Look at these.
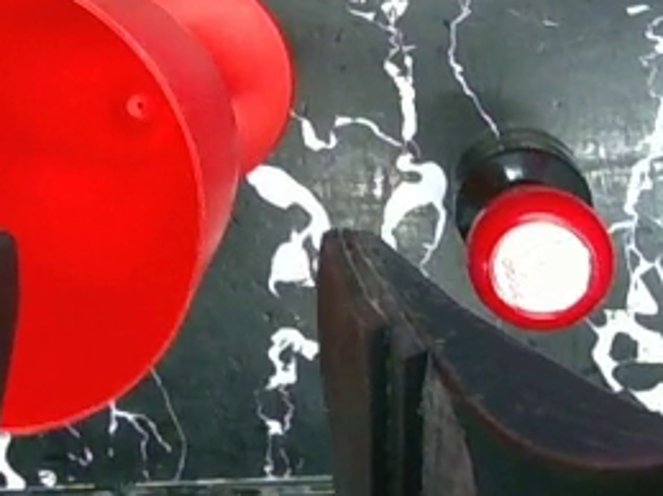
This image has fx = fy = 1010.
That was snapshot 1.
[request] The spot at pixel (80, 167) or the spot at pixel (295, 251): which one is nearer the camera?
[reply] the spot at pixel (80, 167)
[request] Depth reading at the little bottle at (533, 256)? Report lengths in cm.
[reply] 25.1 centimeters
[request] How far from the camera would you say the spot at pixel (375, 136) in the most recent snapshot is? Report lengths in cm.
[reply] 32.4 centimeters
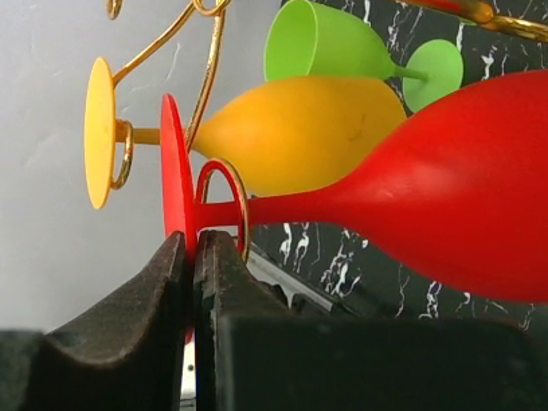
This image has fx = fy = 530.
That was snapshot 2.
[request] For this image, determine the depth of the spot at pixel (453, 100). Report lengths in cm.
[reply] 17.5 centimeters
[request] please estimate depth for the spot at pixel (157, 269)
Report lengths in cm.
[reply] 10.7 centimeters
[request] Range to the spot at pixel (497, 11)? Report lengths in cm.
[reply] 46.4 centimeters
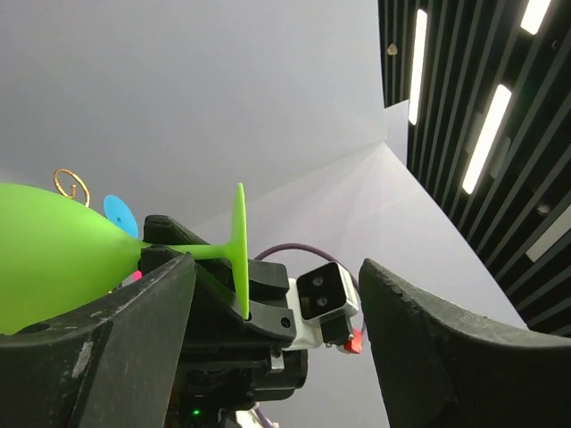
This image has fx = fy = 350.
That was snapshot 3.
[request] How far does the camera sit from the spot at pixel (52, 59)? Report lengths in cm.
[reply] 65.9 centimeters
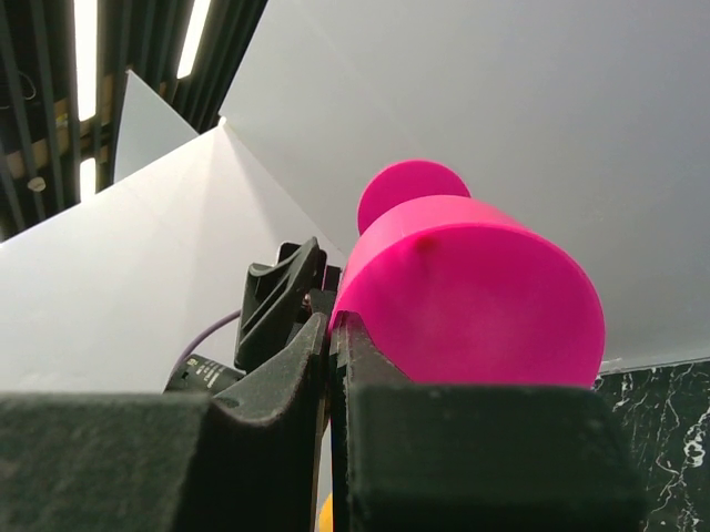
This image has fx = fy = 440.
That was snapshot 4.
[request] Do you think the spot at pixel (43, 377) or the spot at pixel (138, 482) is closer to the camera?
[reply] the spot at pixel (138, 482)
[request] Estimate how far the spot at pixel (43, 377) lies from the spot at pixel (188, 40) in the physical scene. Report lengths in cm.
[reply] 273.7 centimeters
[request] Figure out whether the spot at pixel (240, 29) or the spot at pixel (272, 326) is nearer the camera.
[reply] the spot at pixel (272, 326)
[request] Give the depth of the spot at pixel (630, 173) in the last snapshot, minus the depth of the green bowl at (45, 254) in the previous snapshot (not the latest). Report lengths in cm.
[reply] 48.2 centimeters
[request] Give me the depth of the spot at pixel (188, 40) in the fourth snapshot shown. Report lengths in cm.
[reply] 283.2 centimeters
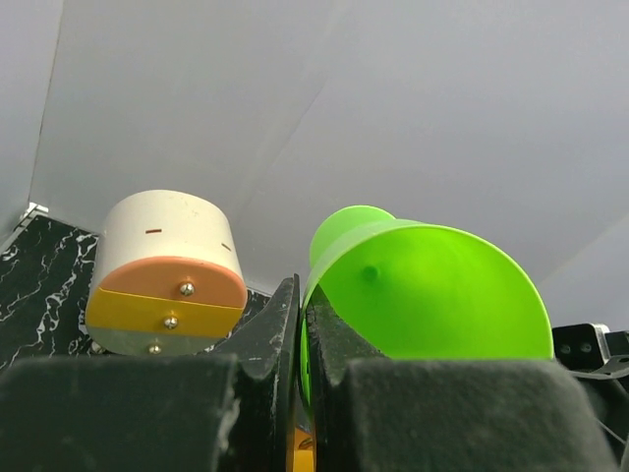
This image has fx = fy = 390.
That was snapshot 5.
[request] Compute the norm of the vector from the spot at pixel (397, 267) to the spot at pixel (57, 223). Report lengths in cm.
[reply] 81.4 centimeters
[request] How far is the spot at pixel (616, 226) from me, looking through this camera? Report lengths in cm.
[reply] 91.0 centimeters
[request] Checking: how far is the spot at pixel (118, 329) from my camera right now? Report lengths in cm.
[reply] 57.4 centimeters
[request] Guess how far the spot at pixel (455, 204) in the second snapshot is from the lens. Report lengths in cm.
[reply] 15.9 centimeters
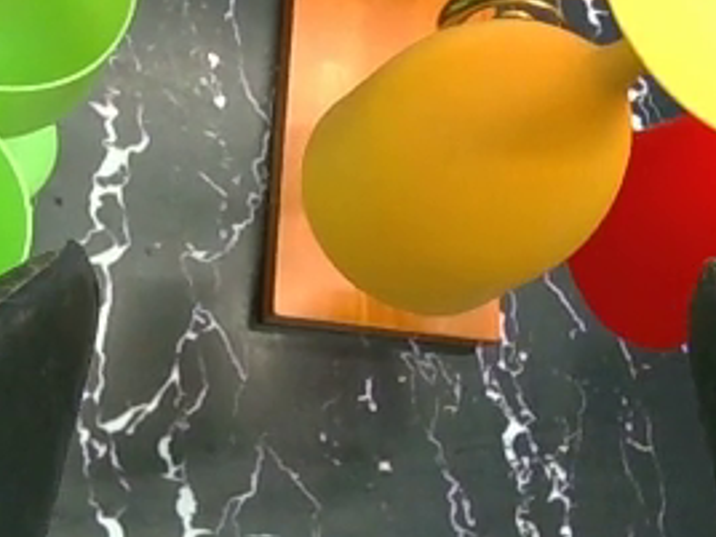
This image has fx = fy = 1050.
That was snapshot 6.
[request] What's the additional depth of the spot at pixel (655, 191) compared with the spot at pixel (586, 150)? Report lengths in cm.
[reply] 8.2 centimeters
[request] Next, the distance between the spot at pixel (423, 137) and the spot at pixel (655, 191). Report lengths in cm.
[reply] 10.9 centimeters
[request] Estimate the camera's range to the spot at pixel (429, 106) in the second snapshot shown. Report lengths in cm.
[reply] 18.1 centimeters
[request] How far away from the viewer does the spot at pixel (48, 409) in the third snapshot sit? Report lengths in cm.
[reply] 6.1 centimeters
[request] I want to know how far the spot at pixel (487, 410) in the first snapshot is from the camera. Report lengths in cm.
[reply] 8.1 centimeters
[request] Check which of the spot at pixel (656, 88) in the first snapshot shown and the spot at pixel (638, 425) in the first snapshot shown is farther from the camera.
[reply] the spot at pixel (656, 88) in the first snapshot shown
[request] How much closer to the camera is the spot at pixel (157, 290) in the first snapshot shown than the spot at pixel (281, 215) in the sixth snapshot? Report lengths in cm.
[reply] 30.6 centimeters
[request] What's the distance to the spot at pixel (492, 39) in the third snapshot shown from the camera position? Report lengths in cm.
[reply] 218.4 centimeters
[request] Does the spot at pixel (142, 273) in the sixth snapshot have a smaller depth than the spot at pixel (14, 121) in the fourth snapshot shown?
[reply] yes
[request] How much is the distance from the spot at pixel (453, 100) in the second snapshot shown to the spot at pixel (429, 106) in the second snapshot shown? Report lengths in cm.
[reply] 0.8 centimeters
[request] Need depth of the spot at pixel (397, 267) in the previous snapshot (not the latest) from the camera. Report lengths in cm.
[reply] 18.7 centimeters
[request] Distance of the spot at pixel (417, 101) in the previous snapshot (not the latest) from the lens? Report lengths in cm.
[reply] 73.1 centimeters
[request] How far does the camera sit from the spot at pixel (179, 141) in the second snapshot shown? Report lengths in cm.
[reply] 15.4 centimeters
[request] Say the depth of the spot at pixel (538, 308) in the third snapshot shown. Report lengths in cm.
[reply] 281.5 centimeters
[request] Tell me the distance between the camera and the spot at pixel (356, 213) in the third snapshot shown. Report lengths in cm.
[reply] 102.7 centimeters
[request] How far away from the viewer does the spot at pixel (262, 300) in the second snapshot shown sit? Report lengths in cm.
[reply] 9.2 centimeters
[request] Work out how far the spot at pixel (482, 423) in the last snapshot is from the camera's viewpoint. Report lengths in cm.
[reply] 53.9 centimeters
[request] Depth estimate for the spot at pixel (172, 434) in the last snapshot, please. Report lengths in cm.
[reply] 47.8 centimeters
